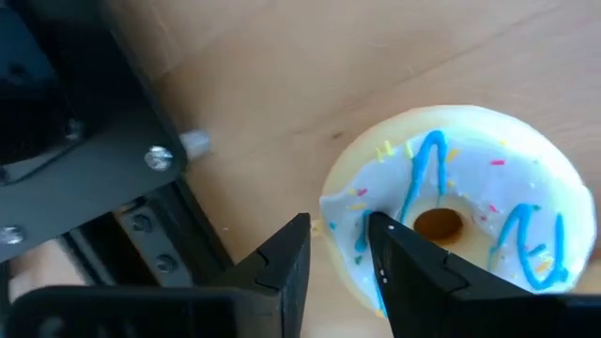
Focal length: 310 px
Operator: To have a horizontal scan of the image reach the frame rail located at (84, 178) only after the white-iced donut located at (460, 221), should it begin at the left or right edge?
Robot: right
Operator: Going sideways from the right border of the picture to the white-iced donut located at (460, 221), would the path cross the frame rail located at (84, 178)'s horizontal position?
Robot: no
